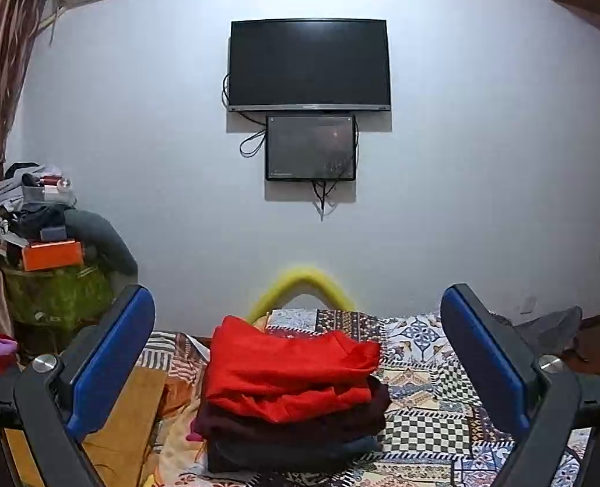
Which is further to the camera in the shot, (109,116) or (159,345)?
(109,116)

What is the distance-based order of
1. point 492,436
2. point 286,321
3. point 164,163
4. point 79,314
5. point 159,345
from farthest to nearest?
point 164,163 → point 79,314 → point 159,345 → point 286,321 → point 492,436

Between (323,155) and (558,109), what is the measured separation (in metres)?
1.38

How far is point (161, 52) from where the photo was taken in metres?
1.50

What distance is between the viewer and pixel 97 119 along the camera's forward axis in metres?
1.57

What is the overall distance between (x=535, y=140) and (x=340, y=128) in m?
1.08

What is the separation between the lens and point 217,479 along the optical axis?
18.68 inches

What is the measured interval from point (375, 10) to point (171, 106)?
43.67 inches

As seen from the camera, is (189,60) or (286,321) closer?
(286,321)

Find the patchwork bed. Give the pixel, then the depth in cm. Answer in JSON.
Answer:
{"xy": [424, 423], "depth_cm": 58.1}

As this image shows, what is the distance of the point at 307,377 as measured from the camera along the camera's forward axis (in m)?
0.45

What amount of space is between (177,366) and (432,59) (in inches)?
67.21

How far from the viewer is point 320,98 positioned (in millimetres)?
1472

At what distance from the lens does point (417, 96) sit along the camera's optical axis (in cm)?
152.1

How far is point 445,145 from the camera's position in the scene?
1.57m

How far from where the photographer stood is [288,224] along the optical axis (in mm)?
1666

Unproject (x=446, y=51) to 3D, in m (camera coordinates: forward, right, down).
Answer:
(1.466, 0.731, -0.917)

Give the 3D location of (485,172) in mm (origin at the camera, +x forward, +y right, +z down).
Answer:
(1590, 928, -328)
